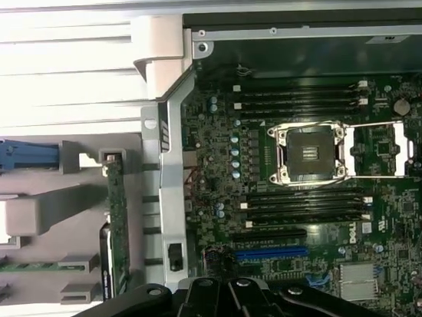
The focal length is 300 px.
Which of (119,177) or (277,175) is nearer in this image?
(119,177)

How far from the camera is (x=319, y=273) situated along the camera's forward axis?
0.367 meters

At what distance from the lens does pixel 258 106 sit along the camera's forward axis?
0.359 m

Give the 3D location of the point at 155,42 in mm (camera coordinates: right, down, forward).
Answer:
(-38, -79, 207)

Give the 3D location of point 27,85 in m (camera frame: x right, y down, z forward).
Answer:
(-0.228, -0.089, 0.370)

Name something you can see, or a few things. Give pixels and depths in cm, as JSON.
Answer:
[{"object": "gpu", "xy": [117, 228], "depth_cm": 30.8}]

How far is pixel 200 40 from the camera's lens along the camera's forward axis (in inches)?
8.31

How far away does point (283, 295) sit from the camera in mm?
100

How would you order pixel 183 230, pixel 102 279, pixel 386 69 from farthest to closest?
1. pixel 386 69
2. pixel 102 279
3. pixel 183 230

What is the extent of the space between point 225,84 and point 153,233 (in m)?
0.202

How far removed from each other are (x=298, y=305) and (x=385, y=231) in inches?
13.24

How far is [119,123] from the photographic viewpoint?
374mm

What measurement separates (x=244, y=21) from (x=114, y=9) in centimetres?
23.3

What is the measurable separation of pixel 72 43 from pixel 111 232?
9.44 inches

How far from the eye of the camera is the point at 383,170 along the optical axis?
371mm

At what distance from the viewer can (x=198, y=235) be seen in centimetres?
35.9

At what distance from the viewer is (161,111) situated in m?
0.224

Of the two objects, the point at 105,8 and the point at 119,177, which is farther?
the point at 105,8
